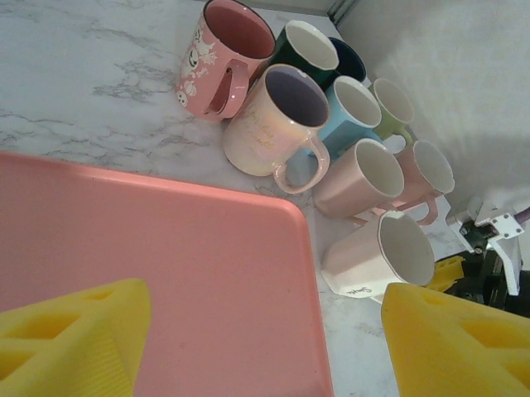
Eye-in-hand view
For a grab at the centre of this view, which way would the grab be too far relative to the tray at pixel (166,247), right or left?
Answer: Right
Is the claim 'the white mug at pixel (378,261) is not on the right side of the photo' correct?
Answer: No
